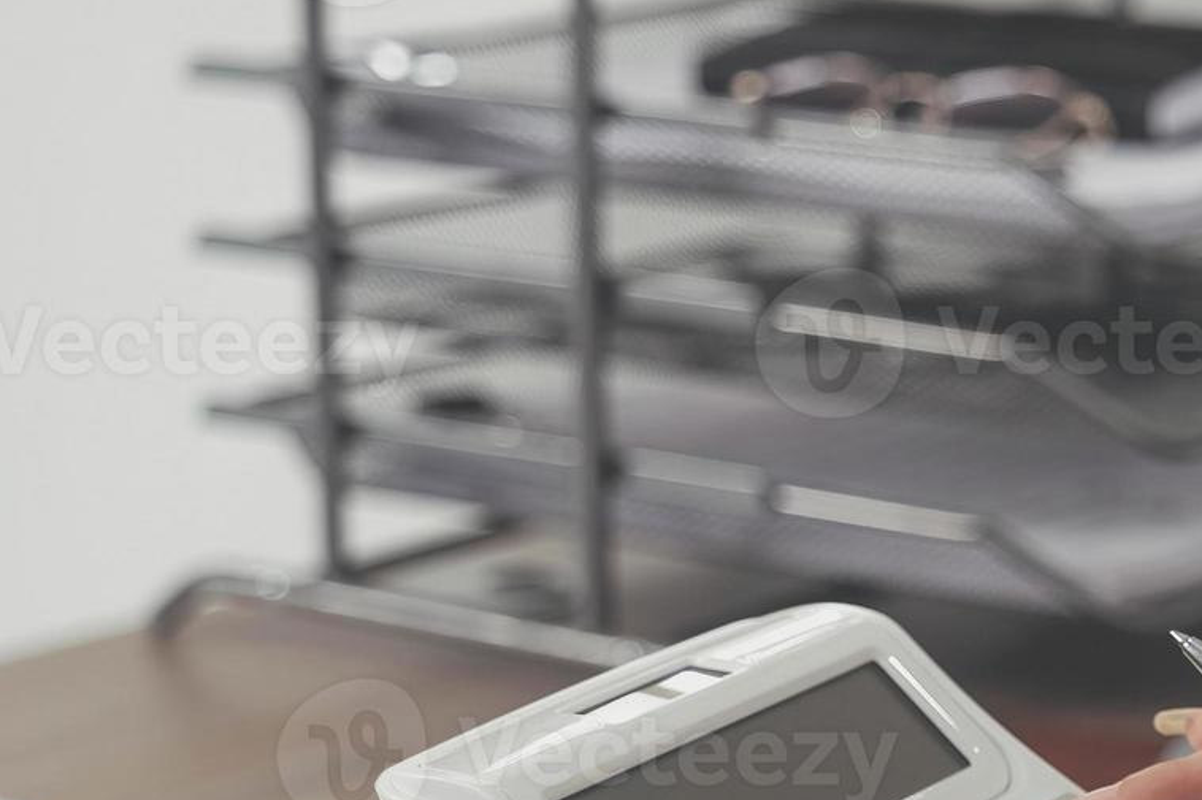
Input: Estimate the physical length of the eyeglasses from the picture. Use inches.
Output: 4.4 in or so.
